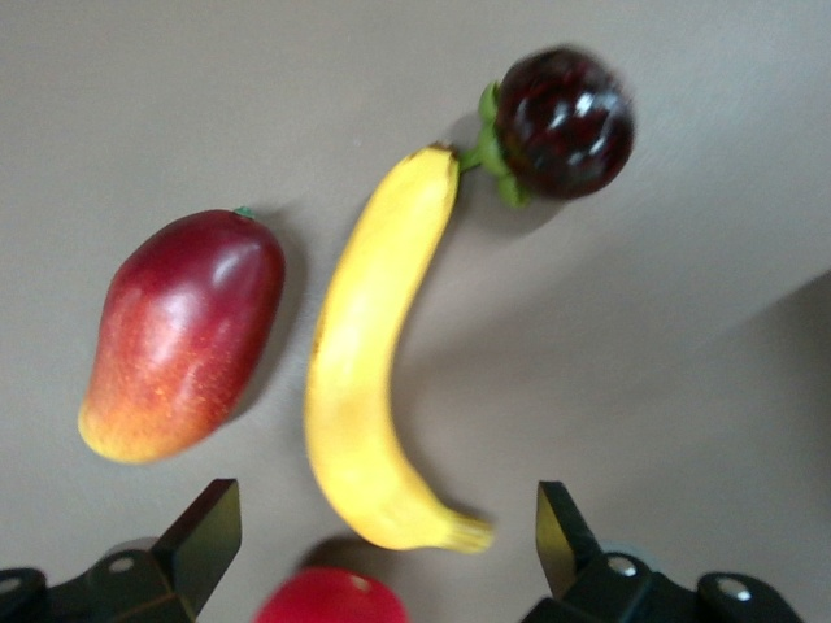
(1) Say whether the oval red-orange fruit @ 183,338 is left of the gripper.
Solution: Yes
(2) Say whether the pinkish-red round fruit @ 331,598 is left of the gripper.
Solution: Yes
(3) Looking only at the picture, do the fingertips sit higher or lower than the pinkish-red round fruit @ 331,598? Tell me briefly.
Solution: The fingertips are higher in the picture.
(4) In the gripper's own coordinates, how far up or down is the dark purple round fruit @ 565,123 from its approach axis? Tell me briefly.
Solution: It's 13.2 cm up.
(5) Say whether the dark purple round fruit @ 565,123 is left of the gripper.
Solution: No
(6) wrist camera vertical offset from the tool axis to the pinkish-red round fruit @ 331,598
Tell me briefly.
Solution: Looks like 6.0 cm down.
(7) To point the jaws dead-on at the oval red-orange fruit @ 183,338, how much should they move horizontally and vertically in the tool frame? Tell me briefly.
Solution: It's 8.1 cm left and 5.1 cm up.
